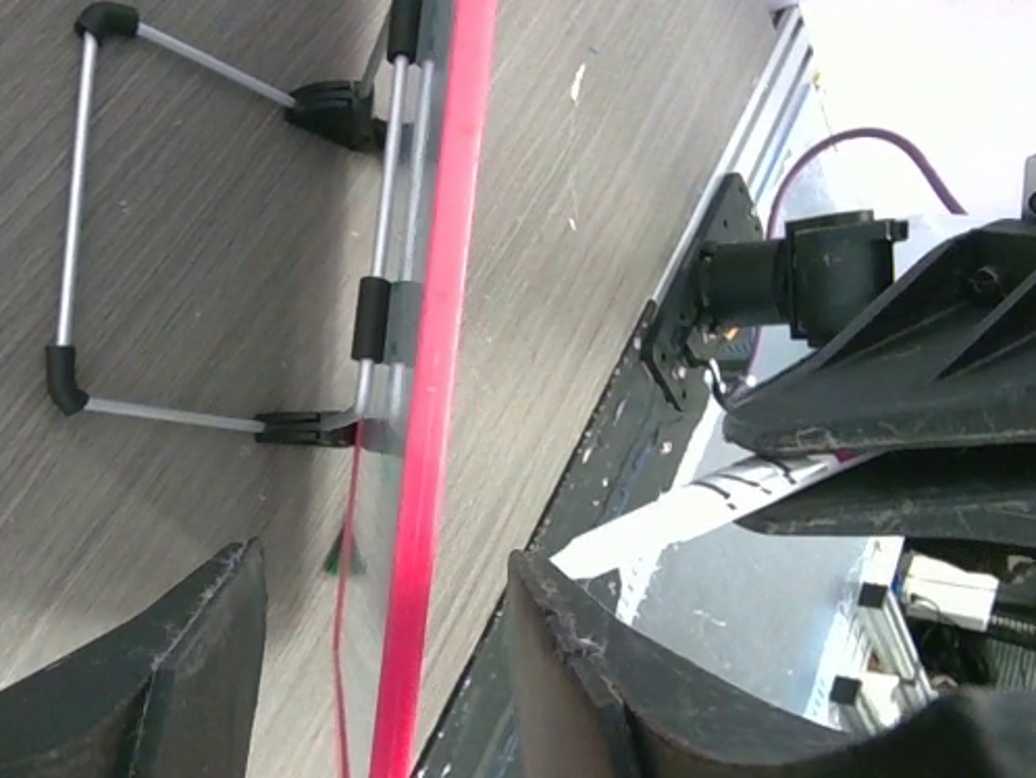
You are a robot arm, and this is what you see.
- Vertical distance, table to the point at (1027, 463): 29.3 centimeters
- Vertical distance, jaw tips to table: 22.3 centimeters
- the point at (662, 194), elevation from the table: 0.0 centimeters
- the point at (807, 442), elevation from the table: 26.1 centimeters
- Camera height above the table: 33.1 centimeters
